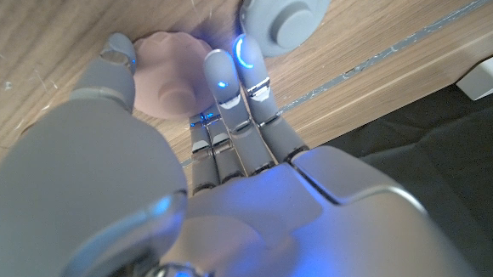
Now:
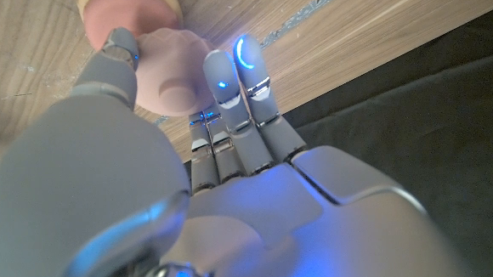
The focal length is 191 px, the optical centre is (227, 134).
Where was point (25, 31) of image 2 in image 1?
out of view
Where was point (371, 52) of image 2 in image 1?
[316, 137]
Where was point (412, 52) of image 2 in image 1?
[347, 134]
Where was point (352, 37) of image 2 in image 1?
[298, 132]
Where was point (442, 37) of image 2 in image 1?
[367, 125]
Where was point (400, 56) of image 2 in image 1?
[339, 137]
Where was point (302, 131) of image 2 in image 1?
hidden
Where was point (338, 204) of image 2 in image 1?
on the gripper
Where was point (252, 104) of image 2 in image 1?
on the gripper
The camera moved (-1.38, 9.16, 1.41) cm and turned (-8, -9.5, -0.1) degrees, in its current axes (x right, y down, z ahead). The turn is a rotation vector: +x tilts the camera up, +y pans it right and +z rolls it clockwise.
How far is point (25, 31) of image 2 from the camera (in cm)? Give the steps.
In image 1: out of view, so can't triangulate
Depth by eye: about 18.3 cm
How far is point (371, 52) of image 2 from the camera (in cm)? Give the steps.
In image 1: (316, 137)
Lens distortion: small, but non-square pixels can throw off triangulation
Depth by eye: about 34.8 cm
